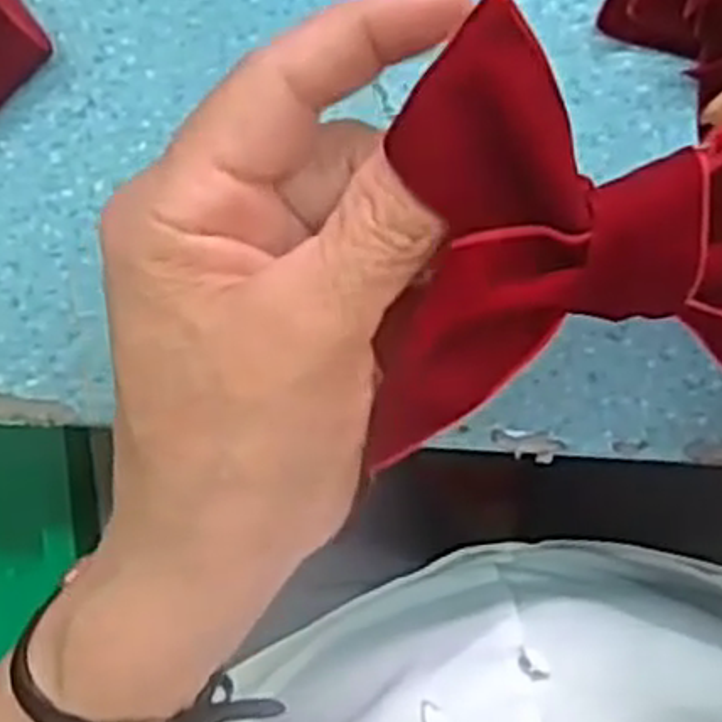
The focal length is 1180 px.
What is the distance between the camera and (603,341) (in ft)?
1.07

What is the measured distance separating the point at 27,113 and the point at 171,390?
0.14 m

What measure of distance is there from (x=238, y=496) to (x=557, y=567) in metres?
0.20

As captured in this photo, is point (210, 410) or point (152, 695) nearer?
point (210, 410)

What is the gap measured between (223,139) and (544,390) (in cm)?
13.1

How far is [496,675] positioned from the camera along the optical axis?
1.067 feet

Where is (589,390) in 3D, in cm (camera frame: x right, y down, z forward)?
(6.3, 0.8, 32.6)

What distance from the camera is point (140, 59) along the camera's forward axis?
1.076ft

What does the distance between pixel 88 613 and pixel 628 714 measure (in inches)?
5.89

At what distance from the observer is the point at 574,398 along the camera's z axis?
32.7 centimetres

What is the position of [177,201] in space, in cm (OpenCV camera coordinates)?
(-3.6, -3.1, 23.6)

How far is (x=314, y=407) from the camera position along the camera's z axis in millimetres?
231

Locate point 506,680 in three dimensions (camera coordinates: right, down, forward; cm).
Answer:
(4.1, 8.9, 32.3)

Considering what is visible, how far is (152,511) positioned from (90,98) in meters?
0.14

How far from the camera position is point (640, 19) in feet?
1.00

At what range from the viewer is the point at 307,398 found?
22.9cm

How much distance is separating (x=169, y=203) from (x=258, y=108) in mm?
26

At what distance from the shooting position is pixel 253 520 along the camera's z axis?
0.764 feet

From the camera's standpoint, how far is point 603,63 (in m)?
0.32
